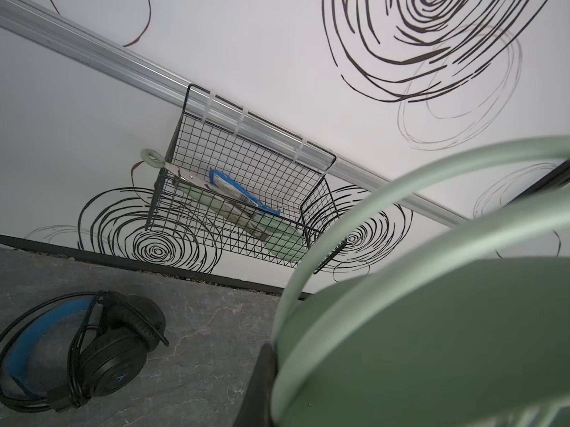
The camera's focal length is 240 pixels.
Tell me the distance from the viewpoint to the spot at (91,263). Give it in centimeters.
approx. 52.8 centimeters
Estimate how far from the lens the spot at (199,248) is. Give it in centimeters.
approx. 60.9 centimeters
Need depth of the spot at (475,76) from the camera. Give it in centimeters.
approx. 40.6 centimeters
